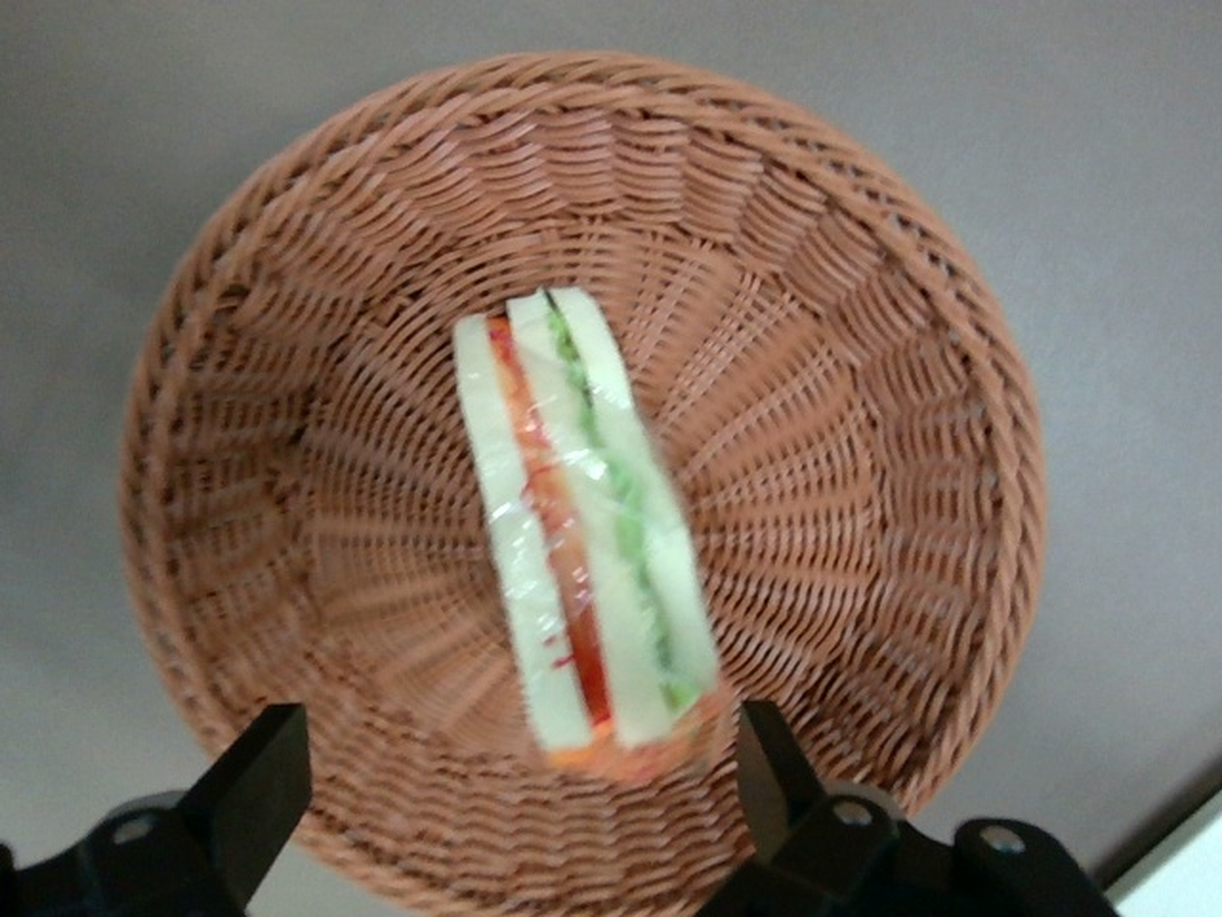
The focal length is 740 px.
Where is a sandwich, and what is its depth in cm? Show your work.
Location: (583, 533)
Endpoints: (493, 556), (682, 515)
Span in the image = sqrt((682 - 493)**2 + (556 - 515)**2) = 193 px
True span ~ 5.0 cm
Distance = focal length * true span / span in the image = 740 * 5.0 / 193 = 19.2 cm
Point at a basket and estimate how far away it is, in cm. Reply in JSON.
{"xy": [860, 383], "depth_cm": 25.6}
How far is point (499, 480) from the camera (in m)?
0.198
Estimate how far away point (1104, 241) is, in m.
0.255
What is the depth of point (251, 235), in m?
0.212
